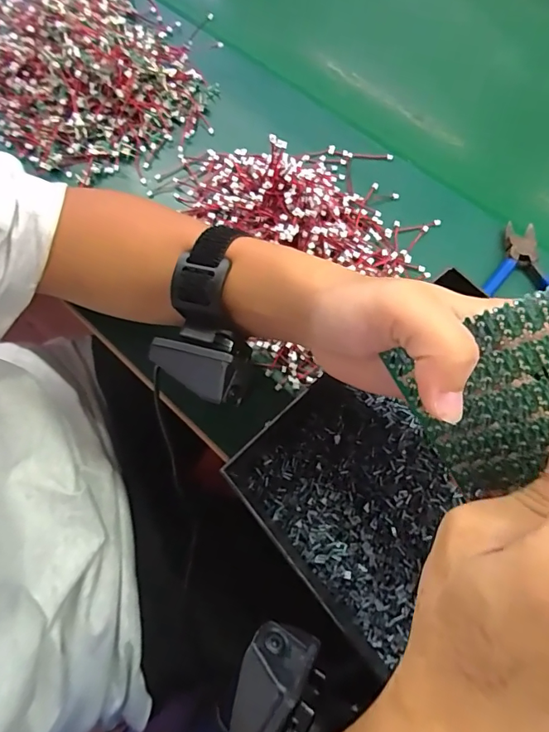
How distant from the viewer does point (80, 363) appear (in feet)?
1.676

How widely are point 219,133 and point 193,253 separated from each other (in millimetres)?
231

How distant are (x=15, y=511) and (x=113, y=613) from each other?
0.406 feet

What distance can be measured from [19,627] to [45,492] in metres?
0.102

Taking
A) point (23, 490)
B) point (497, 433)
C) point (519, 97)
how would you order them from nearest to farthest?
point (497, 433), point (23, 490), point (519, 97)

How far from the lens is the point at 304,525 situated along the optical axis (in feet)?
0.962

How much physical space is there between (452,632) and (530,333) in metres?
0.110

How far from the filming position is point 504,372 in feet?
0.627

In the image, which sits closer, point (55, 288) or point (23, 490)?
point (55, 288)

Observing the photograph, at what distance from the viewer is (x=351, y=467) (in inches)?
11.67

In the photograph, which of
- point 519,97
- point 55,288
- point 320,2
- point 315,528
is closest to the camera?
point 315,528

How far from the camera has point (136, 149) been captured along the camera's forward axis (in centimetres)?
41.9

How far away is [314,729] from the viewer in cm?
20.7

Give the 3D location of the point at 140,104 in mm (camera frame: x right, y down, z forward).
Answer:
(-126, -246, 424)

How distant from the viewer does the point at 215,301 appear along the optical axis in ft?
0.839

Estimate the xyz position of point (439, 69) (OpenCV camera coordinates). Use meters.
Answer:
(0.248, -0.448, 0.676)

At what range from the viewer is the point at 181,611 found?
0.484m

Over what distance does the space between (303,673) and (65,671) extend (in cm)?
28.2

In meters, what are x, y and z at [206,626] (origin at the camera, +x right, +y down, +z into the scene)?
(-0.067, 0.253, 0.480)

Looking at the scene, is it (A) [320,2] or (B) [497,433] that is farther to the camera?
(A) [320,2]

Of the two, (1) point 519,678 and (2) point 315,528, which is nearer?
(1) point 519,678

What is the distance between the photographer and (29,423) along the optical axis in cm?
39.7

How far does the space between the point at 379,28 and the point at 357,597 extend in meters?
0.773
